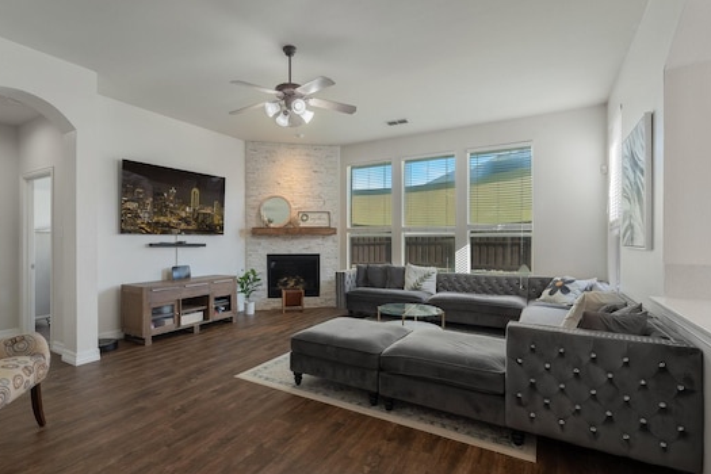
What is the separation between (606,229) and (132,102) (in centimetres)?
634

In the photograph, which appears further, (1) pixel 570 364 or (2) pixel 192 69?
(2) pixel 192 69

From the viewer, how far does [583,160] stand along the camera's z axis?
17.1 feet

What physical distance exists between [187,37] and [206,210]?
2.88 meters

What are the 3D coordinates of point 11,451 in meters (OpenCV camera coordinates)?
(-2.03, 1.27, 1.97)

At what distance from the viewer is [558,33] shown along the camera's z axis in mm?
3252

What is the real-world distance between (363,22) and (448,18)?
25.9 inches

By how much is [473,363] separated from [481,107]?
376 cm

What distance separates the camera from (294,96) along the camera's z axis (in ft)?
10.5

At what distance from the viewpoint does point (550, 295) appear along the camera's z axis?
4.75m

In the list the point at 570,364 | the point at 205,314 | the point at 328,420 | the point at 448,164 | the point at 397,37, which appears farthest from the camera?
the point at 448,164

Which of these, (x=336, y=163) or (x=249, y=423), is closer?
(x=249, y=423)

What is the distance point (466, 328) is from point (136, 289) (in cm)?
431

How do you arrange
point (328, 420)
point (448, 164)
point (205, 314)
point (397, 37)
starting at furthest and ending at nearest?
1. point (448, 164)
2. point (205, 314)
3. point (397, 37)
4. point (328, 420)

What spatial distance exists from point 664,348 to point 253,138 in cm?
583

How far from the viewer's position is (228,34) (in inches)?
118

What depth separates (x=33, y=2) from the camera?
8.15 ft

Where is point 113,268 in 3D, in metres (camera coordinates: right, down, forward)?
(-3.03, 0.40, 4.31)

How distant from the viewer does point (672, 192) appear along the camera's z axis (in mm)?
2309

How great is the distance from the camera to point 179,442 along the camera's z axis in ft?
7.08

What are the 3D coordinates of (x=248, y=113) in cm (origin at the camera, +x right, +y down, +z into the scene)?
(-149, -170, 495)

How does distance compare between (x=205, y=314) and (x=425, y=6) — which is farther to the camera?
(x=205, y=314)

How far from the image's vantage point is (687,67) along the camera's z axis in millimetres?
2336
